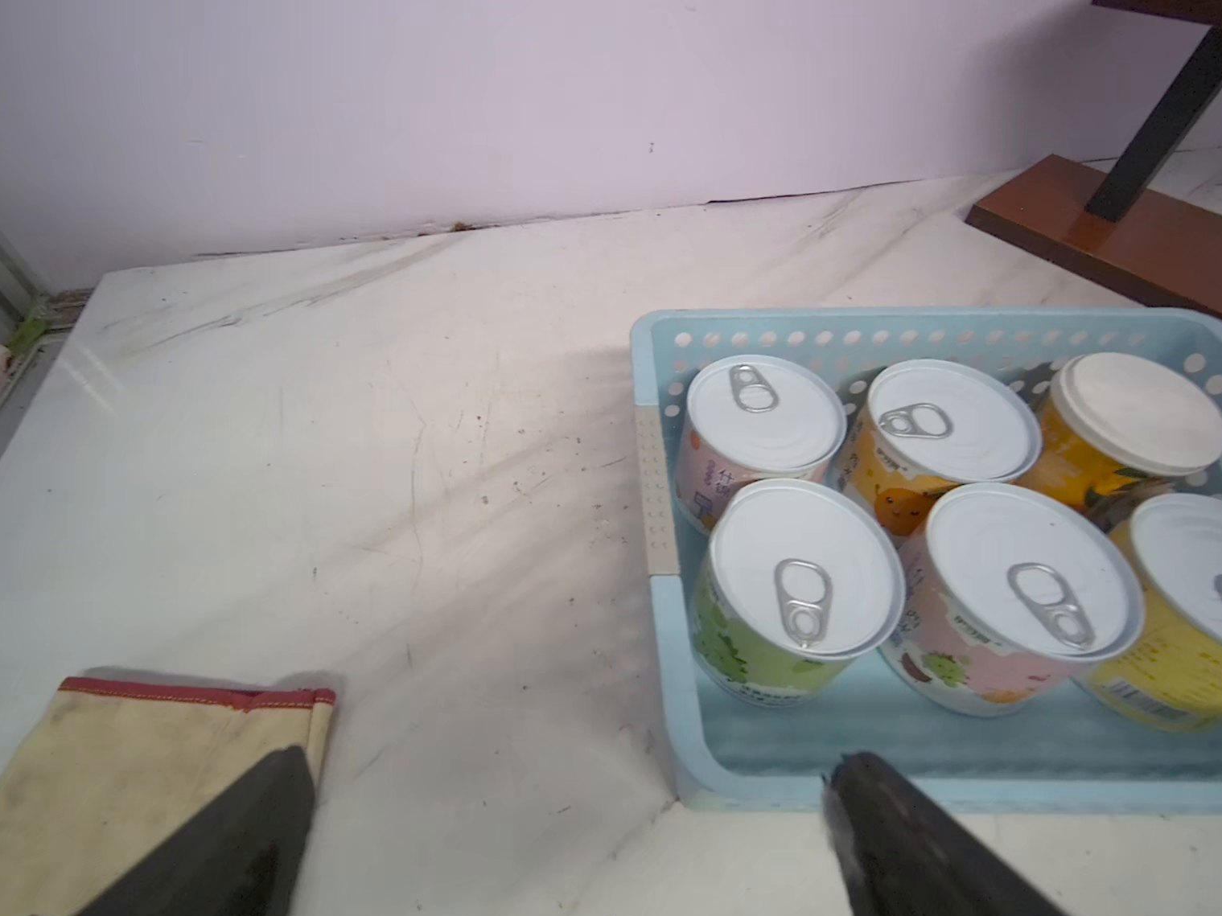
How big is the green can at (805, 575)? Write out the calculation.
True size ~ 9.2 cm
Endpoints: (761, 705), (834, 492)
Size in the image = sqrt((834 - 761)**2 + (705 - 492)**2) = 225 px
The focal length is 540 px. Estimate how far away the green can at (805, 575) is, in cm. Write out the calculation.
Distance = focal length * true size / size in the image = 540 * 9.2 / 225 = 22.1 cm
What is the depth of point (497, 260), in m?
0.46
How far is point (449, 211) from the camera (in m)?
0.48
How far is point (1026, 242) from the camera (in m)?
0.46
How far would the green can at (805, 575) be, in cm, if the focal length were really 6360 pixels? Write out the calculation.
Distance = focal length * true size / size in the image = 6360 * 9.2 / 225 = 260.1 cm
